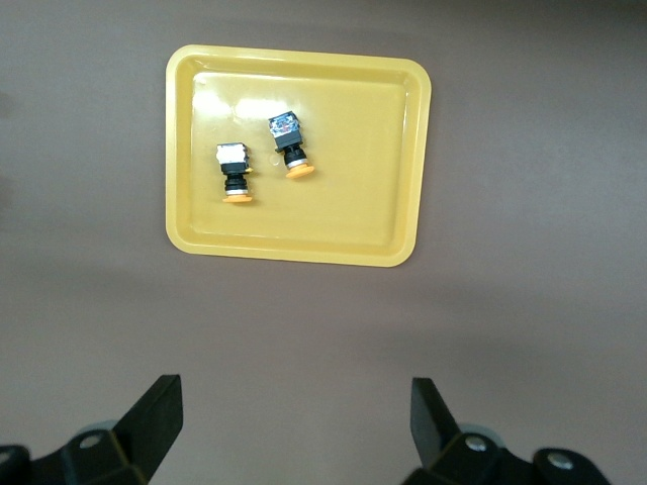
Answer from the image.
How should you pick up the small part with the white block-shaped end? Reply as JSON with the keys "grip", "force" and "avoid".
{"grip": "close the fingers on opposite sides of its body", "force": "gentle", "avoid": "pressing on the orange end or knocking the other part"}
Tell me the distance between the camera and the spot at pixel (252, 341). Give it in mm. Just the number.
571
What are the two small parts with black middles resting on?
A yellow tray
Answer this for the image: the spot at pixel (313, 454) closer to the camera than the spot at pixel (115, 30)? (Y/N)
N
What's the distance to the spot at pixel (328, 140) from the camera position? Give it in mm. Just the number.
526
How far off is the yellow tray at (393, 152) from whoever took this picture? Give it in mm. Just the number.
528
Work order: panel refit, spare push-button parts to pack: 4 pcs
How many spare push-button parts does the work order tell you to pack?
4 pcs
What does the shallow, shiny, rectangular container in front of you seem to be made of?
Plastic
